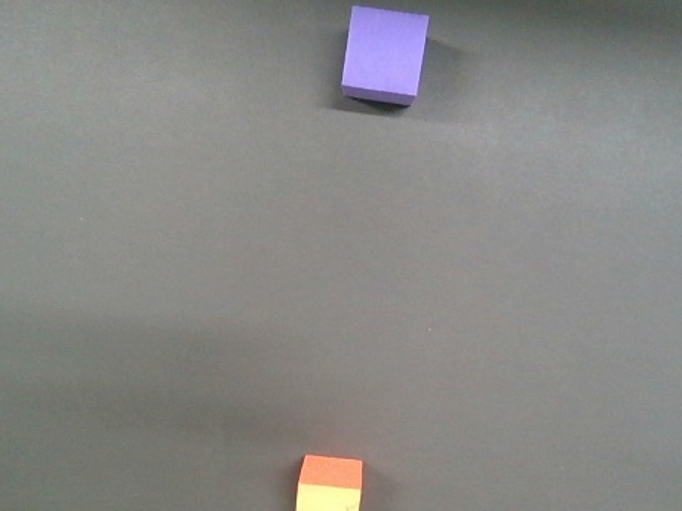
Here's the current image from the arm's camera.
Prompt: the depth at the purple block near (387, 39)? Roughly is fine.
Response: 0.45 m

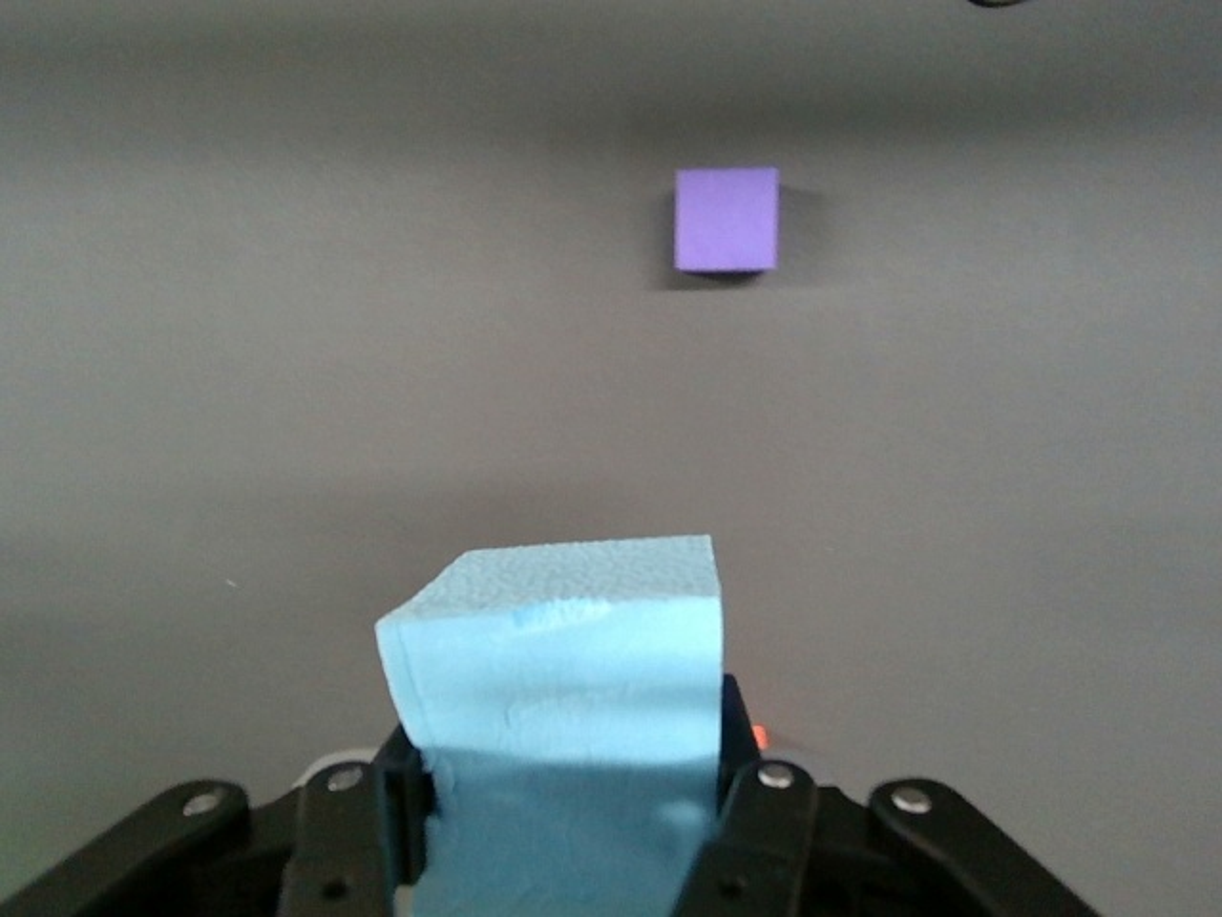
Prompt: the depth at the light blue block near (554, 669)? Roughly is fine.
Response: 0.12 m

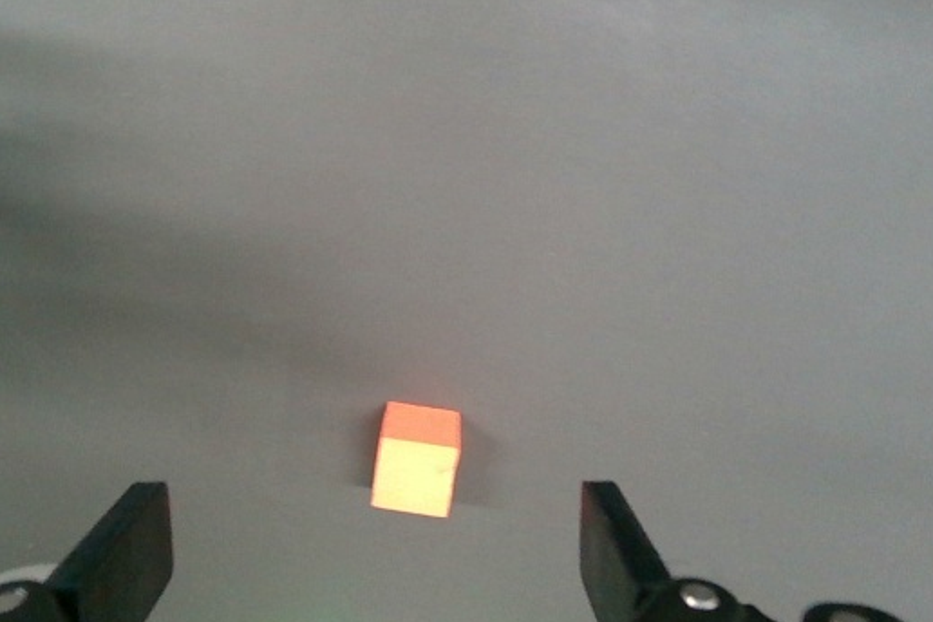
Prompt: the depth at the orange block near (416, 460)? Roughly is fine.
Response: 0.54 m

